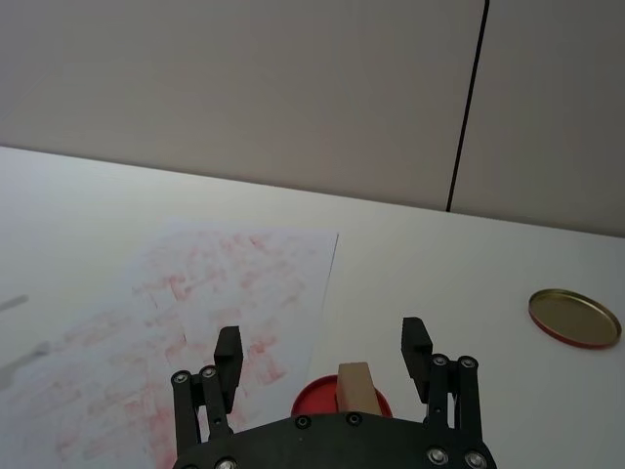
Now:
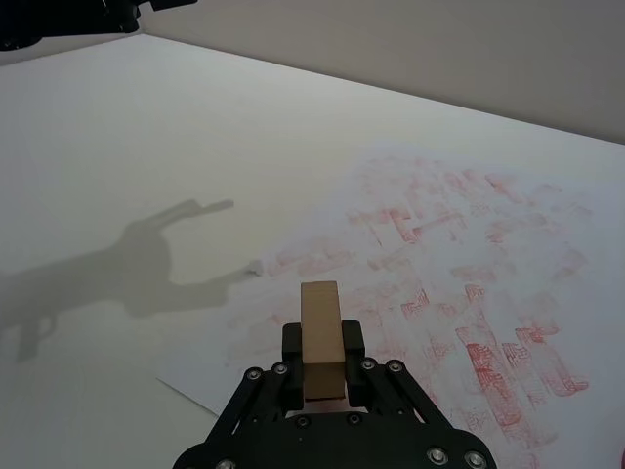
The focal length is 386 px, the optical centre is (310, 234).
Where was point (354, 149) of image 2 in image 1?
[147, 230]
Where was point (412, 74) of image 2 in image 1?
[203, 160]
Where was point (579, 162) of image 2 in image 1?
[318, 216]
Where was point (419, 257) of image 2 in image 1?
[186, 310]
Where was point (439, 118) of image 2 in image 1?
[224, 194]
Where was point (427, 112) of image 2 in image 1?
[215, 190]
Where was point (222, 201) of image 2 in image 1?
[17, 297]
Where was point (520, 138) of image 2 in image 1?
[281, 202]
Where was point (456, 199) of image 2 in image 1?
[223, 259]
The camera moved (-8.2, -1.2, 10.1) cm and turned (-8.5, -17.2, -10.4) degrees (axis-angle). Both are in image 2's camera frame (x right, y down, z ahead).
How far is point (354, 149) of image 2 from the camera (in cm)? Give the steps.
Match in image 1: (147, 230)
Lens distortion: small
With the camera's turn undone = (147, 230) rotated by (8.5, 17.2, 10.4) degrees = (278, 157)
Disparity in x = 278 − 354 = -76 px
Pixels from centre = 278 − 310 = -32 px
Depth = (focal length × move right − pixels from centre × move ahead) ÷ disparity = (386 × (-8.2) − (-32) × 10.1) ÷ (-76) = (-3165.2 − (-323.2)) ÷ (-76) = -2842 ÷ (-76) = 37.4 cm
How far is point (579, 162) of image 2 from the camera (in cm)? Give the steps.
Match in image 1: (318, 216)
Lens distortion: small
With the camera's turn undone = (318, 216) rotated by (8.5, 17.2, 10.4) degrees = (448, 168)
Disparity in x = 448 − 579 = -131 px
Pixels from centre = 448 − 310 = 138 px
Depth = (focal length × move right − pixels from centre × move ahead) ÷ disparity = (386 × (-8.2) − 138 × 10.1) ÷ (-131) = (-3165.2 − 1393.8) ÷ (-131) = -4559 ÷ (-131) = 34.8 cm
